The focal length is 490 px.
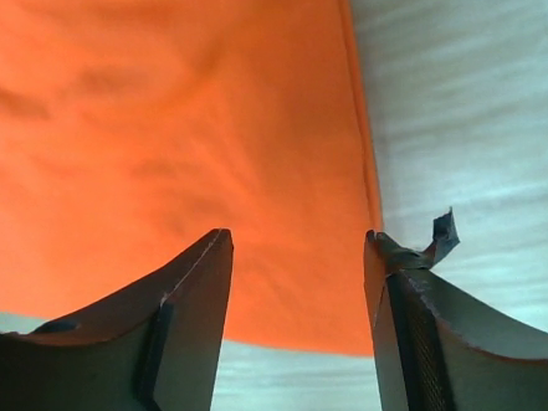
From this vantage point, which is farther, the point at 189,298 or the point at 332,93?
the point at 332,93

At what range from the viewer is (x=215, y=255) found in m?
0.120

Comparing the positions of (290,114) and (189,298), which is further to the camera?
(290,114)

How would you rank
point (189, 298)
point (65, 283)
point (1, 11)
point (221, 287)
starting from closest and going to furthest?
point (189, 298)
point (221, 287)
point (1, 11)
point (65, 283)

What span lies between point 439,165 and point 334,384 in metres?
0.138

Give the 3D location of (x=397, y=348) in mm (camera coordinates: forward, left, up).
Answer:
(102, -26, -30)

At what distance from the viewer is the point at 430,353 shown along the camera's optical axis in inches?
2.98

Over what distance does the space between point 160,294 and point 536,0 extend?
12.9 centimetres

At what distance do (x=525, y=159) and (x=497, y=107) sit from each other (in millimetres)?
21

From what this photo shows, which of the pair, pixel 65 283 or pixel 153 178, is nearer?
pixel 153 178

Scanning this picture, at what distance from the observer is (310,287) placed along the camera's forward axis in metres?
0.197

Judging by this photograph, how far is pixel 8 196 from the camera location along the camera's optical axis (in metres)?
0.225

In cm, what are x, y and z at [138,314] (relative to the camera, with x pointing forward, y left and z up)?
(8.1, 2.2, -1.8)

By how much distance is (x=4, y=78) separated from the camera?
19.1cm

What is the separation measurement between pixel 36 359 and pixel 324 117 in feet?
0.421

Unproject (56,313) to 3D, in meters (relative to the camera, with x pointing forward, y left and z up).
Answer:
(0.268, 0.115, -0.057)

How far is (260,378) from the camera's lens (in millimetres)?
271

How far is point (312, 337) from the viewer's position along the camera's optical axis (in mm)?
210

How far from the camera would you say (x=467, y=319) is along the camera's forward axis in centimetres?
8.0

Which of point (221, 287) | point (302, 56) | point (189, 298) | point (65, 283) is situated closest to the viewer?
point (189, 298)

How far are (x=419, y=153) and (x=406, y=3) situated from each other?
0.169 feet

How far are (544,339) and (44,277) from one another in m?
0.240

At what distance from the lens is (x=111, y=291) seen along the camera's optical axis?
0.789ft
